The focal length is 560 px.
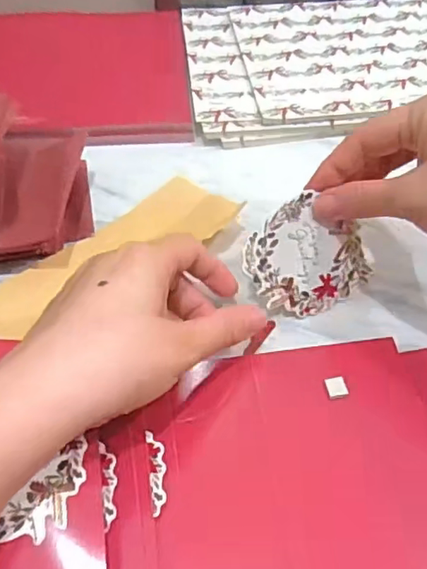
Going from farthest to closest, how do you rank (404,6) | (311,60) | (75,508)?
1. (404,6)
2. (311,60)
3. (75,508)

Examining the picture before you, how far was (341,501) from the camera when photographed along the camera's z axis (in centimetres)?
27.4

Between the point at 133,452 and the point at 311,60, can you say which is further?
the point at 311,60

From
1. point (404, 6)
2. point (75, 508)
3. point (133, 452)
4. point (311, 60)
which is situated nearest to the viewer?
point (75, 508)

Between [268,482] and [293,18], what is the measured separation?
1.381ft

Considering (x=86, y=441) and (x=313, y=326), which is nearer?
(x=86, y=441)

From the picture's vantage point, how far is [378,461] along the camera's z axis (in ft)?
0.93

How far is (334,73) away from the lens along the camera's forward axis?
46.0 cm

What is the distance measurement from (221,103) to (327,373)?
0.24 meters

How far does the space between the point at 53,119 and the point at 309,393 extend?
0.39 m

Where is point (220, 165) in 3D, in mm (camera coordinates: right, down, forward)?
(6, -91, 424)

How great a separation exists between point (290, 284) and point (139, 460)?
0.13 meters

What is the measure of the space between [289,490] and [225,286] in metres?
0.12

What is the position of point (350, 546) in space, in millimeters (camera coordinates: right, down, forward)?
(64, 122, 263)

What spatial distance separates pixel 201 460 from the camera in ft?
0.94

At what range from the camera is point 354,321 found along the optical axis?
0.34 m

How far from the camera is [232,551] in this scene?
0.861ft

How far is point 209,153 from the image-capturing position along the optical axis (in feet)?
1.41

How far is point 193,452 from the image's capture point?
0.29m

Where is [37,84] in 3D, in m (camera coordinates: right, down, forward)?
(-0.166, -0.190, 0.533)

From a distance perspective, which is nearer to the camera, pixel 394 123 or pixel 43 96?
pixel 394 123

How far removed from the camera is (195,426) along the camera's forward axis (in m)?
0.29

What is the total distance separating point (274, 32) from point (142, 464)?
1.297ft
